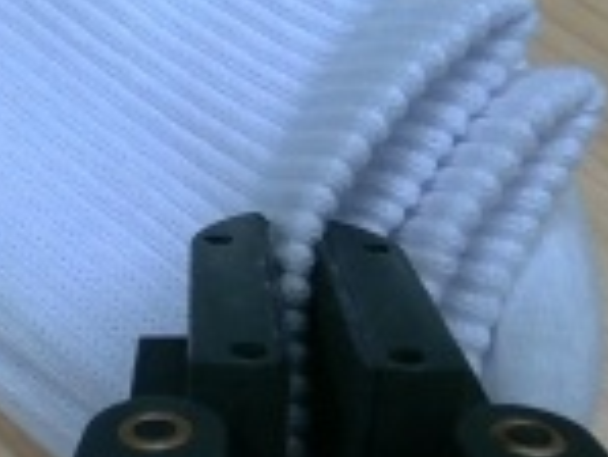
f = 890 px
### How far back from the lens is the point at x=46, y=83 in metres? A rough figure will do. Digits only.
0.13

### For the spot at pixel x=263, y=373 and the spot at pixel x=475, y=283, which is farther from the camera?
spot at pixel x=475, y=283

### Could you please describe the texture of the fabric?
The fabric has a ribbed knit texture with raised parallel ridges.

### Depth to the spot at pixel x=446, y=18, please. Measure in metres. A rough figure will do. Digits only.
0.13

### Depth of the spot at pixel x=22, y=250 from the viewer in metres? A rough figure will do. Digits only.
0.11

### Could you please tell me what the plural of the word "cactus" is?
The plural of "cactus" can be either "cacti" or "cactuses".

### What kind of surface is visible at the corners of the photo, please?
A light brown, wood-like surface

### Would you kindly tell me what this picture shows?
A black two-fingered gripper is holding the folded edge of a white, ribbed knitted item.

